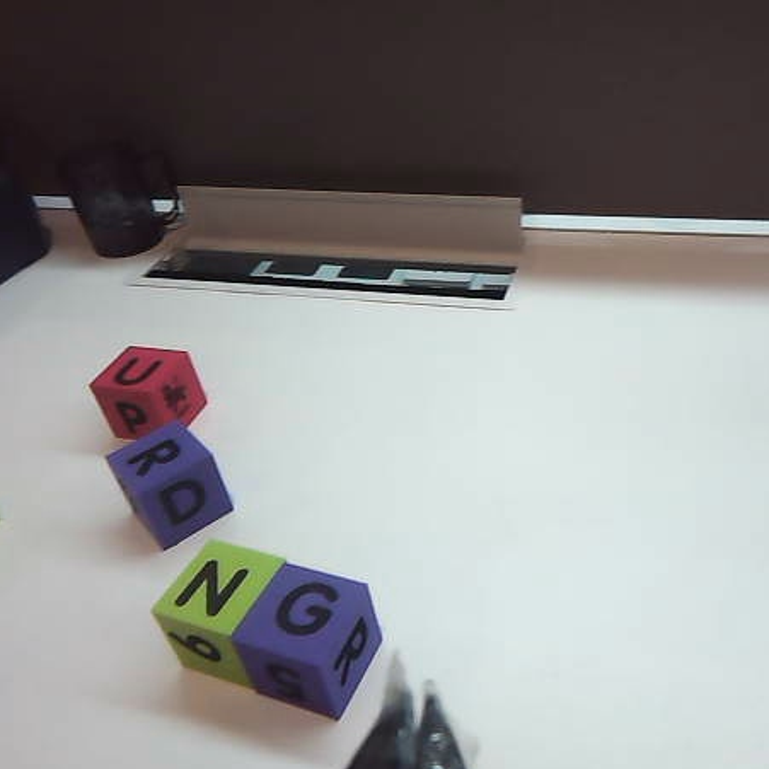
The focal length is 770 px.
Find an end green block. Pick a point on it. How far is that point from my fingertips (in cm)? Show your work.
Where the fingertips would meet: at (415, 708), depth ≈ 9.6 cm
End green block: at (210, 597), depth ≈ 40.0 cm
Ahead = object depth - fingertip depth = 40.0 - 9.6 = 30.4 cm
Right of the fingertips ≈ -13.3 cm
Down from the fingertips ≈ 6.1 cm
Total distance = √(ahead² + right² + down²) = √(30.4² + (-13.3)² + 6.1²) = 33.7 cm
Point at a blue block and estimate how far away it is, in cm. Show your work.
Location: (167, 476)
Edges: (147, 436), (197, 529)
Span in the image = √((197 - 147)² + (529 - 436)²) = 106 px
Actual span ≈ 6.8 cm
Distance = focal length · actual span / span in the image = 770 · 6.8 / 106 = 49.4 cm
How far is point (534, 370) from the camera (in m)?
0.614
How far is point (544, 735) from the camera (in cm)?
38.1
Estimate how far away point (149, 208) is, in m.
0.826
